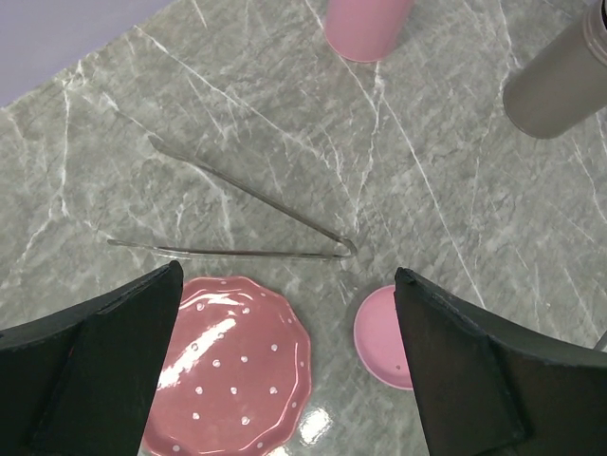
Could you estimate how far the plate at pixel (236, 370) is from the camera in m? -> 0.396m
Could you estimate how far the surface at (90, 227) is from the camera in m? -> 0.424m
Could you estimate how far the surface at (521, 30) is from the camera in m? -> 0.555m
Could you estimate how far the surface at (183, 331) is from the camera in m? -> 0.400m
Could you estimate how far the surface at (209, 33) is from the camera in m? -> 0.498m
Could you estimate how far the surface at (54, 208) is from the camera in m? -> 0.425m
